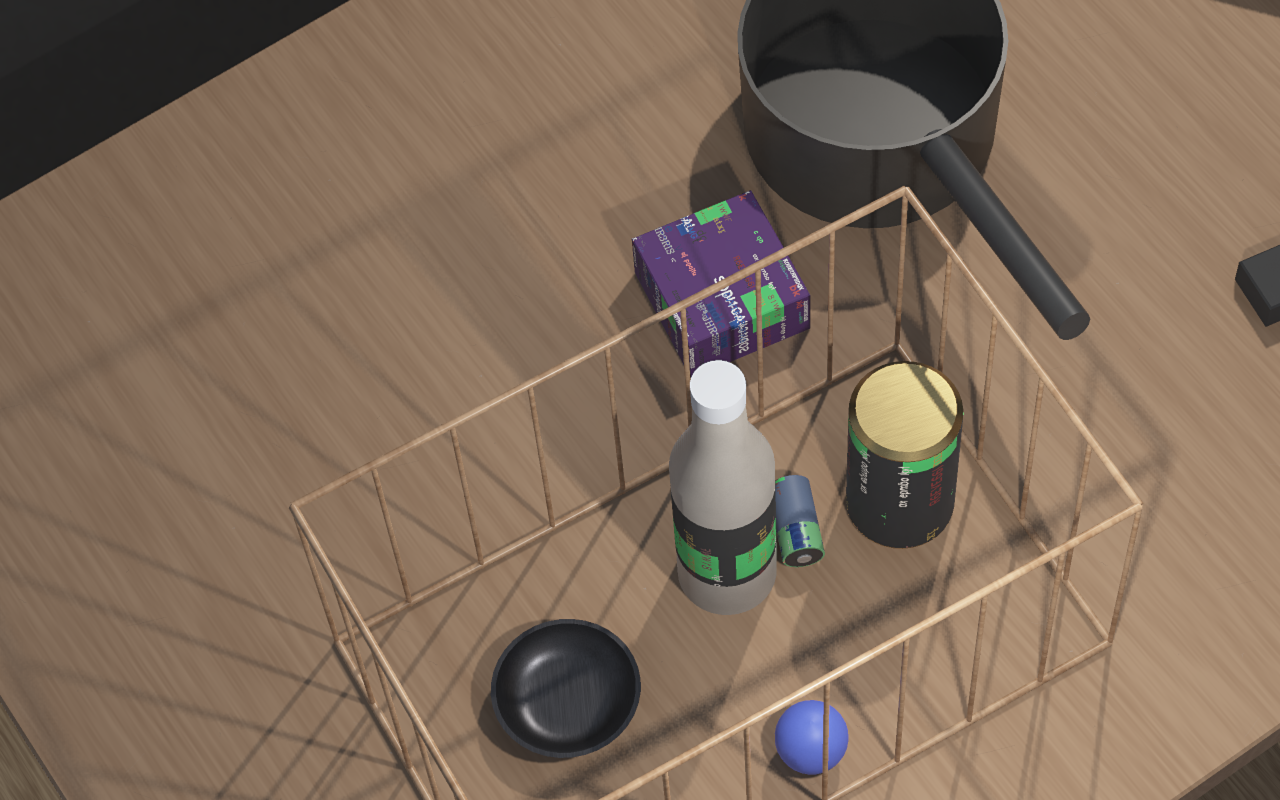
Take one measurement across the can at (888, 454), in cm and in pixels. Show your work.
Actual span ≈ 6.4 cm
Edge pixels: (847, 453), (958, 456)
Span in pixels = √((958 - 847)² + (456 - 453)²) = 111 px
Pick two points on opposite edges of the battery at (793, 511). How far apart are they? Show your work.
Actual span ≈ 5.6 cm
Edge pixels: (786, 476), (805, 565)
Span in pixels = √((805 - 786)² + (565 - 476)²) = 91 px
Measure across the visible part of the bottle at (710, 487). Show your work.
Actual span ≈ 5.8 cm
Edge pixels: (671, 489), (774, 485)
Span in pixels = √((774 - 671)² + (489 - 485)²) = 103 px
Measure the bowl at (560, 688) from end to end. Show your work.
Actual span ≈ 8.8 cm
Edge pixels: (491, 688), (640, 688)
Span in pixels = 640 - 491 = 149 px
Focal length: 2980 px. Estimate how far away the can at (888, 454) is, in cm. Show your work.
Depth = focal length × actual span / span in pixels = 2980 × 6.4 / 111 = 171.8 cm
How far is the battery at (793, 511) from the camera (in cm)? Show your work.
Depth = focal length × actual span / span in pixels = 2980 × 5.6 / 91 = 183.4 cm
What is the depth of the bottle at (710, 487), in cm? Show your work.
Depth = focal length × actual span / span in pixels = 2980 × 5.8 / 103 = 167.8 cm
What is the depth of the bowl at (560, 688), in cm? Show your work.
Depth = focal length × actual span / span in pixels = 2980 × 8.8 / 149 = 176.0 cm
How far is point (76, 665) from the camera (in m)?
1.80
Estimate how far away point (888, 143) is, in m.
1.95
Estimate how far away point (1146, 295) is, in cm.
188.6
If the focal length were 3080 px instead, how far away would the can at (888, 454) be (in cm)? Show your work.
Depth = focal length × actual span / span in pixels = 3080 × 6.4 / 111 = 177.6 cm
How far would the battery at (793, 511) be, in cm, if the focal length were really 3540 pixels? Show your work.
Depth = focal length × actual span / span in pixels = 3540 × 5.6 / 91 = 217.8 cm
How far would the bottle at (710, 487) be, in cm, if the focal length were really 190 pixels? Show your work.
Depth = focal length × actual span / span in pixels = 190 × 5.8 / 103 = 10.7 cm
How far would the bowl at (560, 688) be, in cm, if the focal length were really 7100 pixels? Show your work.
Depth = focal length × actual span / span in pixels = 7100 × 8.8 / 149 = 419.3 cm
